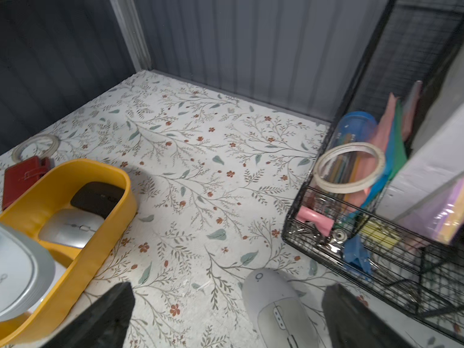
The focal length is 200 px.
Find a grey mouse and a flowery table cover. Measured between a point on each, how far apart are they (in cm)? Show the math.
Grey mouse: at (274, 307), depth ≈ 24.1 cm
Flowery table cover: at (216, 157), depth ≈ 44.6 cm
Difference across the image ≈ 20.4 cm
Depth difference = 44.6 - 24.1 = 20.5 cm
Total distance = √(difference across the image² + depth difference²) = √(20.4² + 20.5²) = 28.9 cm
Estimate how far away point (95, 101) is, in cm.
60.2
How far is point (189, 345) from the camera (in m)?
0.254
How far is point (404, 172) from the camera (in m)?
0.230
